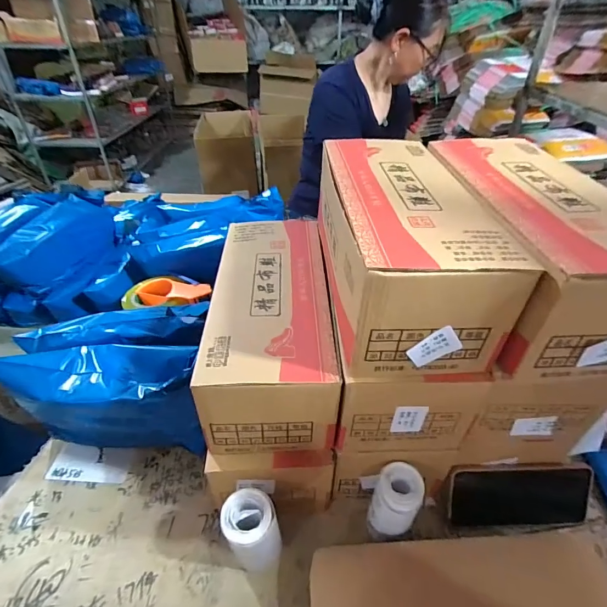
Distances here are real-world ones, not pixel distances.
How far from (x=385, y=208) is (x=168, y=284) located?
0.514 m

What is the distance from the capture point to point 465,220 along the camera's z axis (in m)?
0.307

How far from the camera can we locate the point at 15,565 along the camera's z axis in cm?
39.0

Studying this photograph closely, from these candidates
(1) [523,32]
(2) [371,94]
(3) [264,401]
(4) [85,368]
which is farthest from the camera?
(1) [523,32]

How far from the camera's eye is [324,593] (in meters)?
0.343

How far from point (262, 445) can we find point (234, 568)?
143 millimetres

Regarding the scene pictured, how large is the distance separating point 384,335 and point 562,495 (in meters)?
0.334

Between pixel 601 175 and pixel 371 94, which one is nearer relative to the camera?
pixel 371 94

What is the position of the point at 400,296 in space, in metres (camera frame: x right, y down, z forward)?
(0.069, -0.005, 0.262)

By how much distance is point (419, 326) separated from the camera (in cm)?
28.5

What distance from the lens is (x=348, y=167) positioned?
1.325 feet

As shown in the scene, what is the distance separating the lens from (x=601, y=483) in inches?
17.60

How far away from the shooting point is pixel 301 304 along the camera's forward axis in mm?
395

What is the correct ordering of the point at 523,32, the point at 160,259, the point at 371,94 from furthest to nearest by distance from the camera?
the point at 523,32 > the point at 371,94 > the point at 160,259

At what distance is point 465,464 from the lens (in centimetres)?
41.4

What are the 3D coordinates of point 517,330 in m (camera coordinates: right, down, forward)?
(0.170, 0.021, 0.295)

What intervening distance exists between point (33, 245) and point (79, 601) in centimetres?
62.3

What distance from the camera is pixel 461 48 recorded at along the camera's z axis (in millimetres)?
2160

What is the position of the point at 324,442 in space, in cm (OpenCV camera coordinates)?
(2.1, 13.9, 37.3)

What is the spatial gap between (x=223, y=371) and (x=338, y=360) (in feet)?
0.338

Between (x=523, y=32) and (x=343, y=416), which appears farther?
(x=523, y=32)

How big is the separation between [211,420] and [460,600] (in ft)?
0.922
